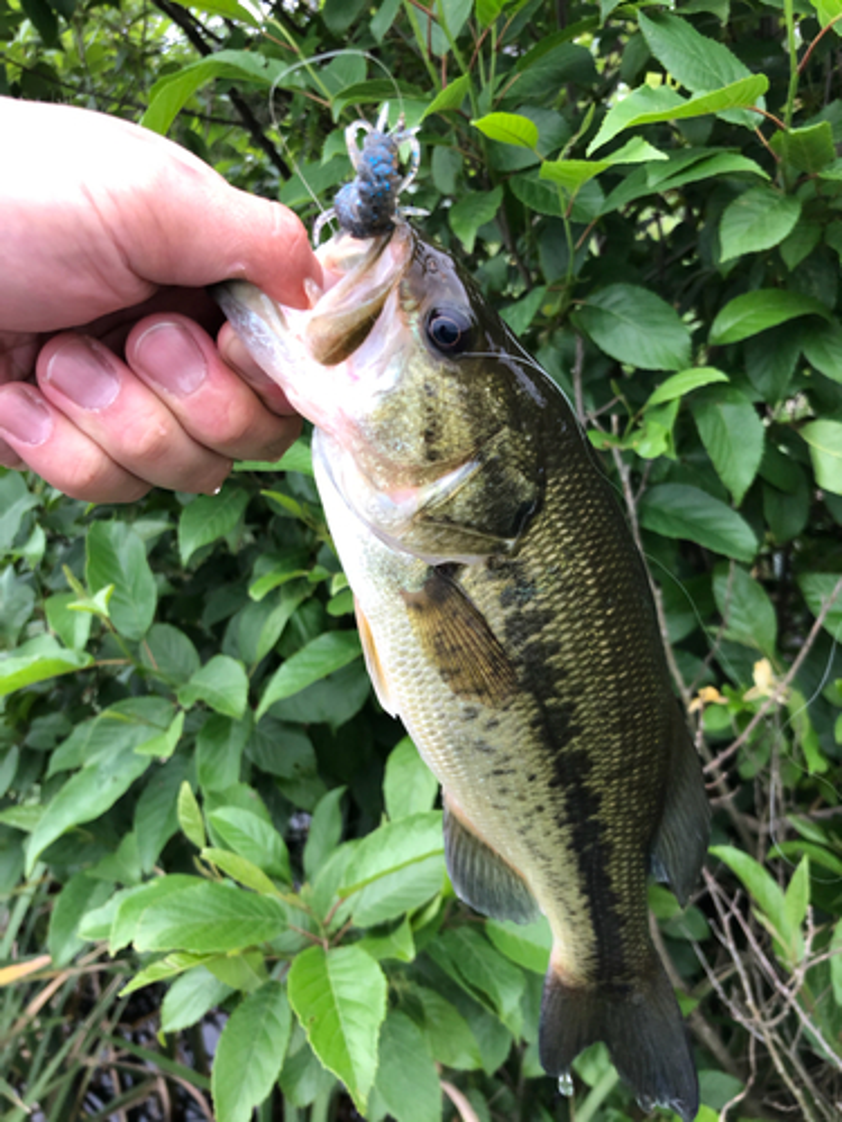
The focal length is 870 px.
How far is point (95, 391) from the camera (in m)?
0.270
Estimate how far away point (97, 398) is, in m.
0.270
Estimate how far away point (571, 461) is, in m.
0.248
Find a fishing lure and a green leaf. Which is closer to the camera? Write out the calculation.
Fishing lure: pixel (373, 180), depth ≈ 20.0 cm
Green leaf: pixel (674, 106), depth ≈ 26.7 cm
Depths: 20.0 < 26.7
Answer: fishing lure
